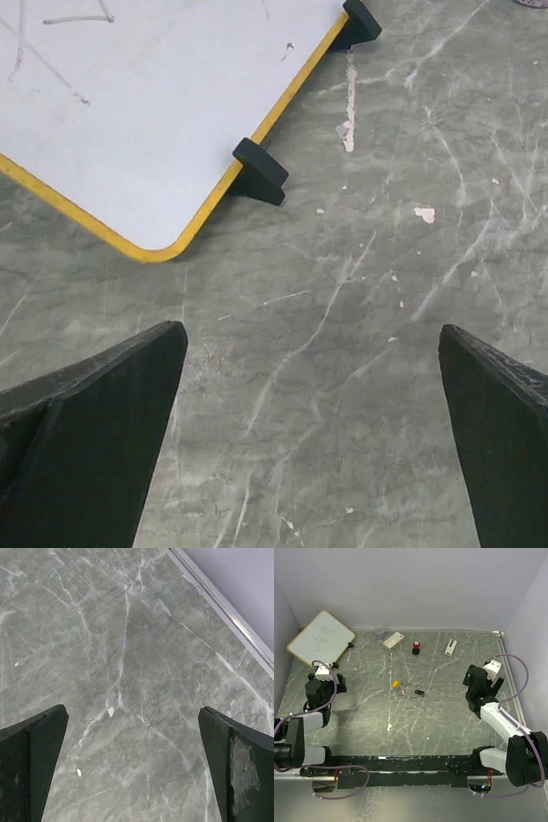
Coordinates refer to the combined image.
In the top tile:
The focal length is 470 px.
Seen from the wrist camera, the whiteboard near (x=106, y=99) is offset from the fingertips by 11.1 cm to the left.
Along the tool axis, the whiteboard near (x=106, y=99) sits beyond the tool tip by 12.8 cm.
